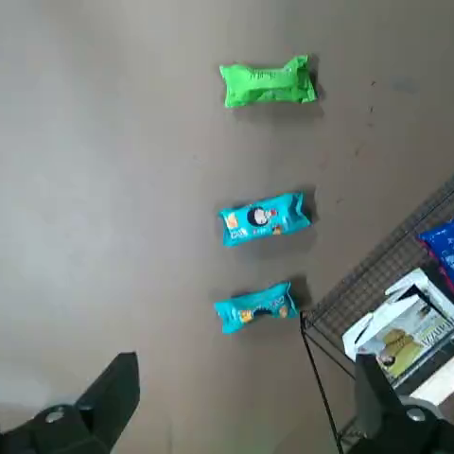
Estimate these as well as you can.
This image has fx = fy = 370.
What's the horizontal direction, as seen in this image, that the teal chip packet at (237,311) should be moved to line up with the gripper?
right
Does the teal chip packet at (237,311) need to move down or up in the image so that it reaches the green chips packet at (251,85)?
up
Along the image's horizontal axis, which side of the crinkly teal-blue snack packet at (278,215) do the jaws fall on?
left
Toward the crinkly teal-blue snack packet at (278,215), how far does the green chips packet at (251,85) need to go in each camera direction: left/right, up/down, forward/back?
3.6 cm to the right, 16.7 cm down and 3.9 cm forward
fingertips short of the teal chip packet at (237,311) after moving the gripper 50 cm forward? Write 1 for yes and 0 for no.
0
